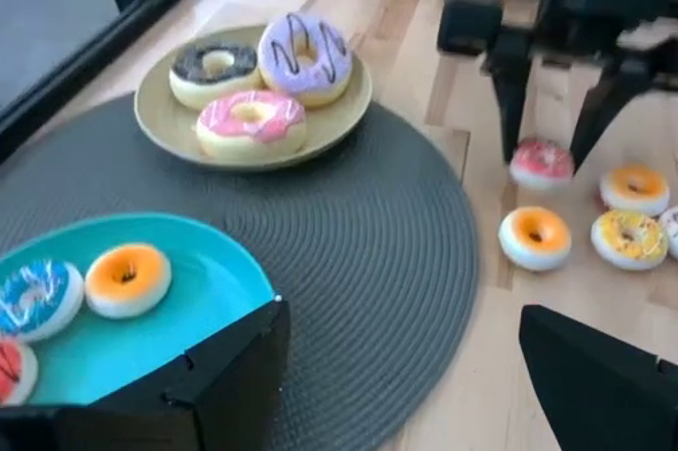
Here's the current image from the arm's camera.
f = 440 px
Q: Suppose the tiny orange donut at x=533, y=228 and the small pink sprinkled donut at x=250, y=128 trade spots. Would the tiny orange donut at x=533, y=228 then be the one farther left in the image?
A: yes
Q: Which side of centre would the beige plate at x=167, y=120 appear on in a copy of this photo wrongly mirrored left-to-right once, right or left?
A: right
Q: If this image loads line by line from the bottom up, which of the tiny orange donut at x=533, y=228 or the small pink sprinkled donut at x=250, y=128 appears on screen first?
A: the tiny orange donut
